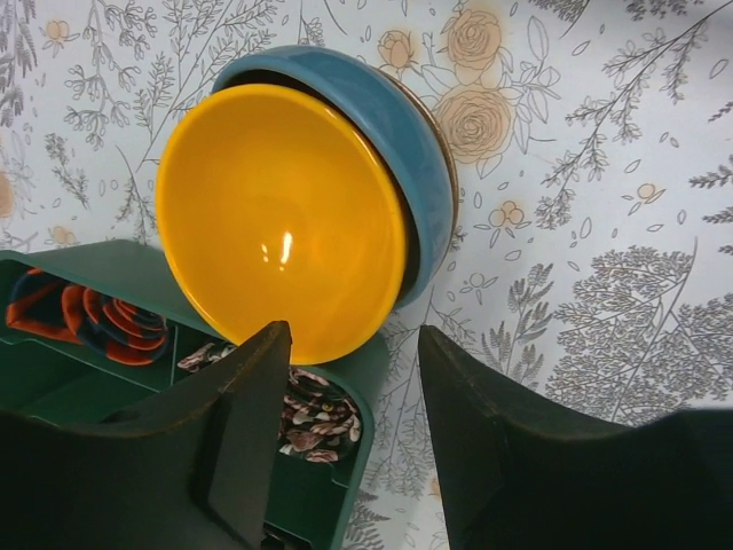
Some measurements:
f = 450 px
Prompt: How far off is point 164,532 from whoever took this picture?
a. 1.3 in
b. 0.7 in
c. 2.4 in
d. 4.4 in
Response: c

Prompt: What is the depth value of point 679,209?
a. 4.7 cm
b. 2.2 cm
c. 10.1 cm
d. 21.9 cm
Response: d

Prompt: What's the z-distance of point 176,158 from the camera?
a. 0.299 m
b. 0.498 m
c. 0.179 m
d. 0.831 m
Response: c

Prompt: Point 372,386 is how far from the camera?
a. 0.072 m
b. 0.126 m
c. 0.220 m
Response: c

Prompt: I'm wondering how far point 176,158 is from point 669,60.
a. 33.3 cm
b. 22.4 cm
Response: b

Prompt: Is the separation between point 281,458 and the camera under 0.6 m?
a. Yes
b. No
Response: a

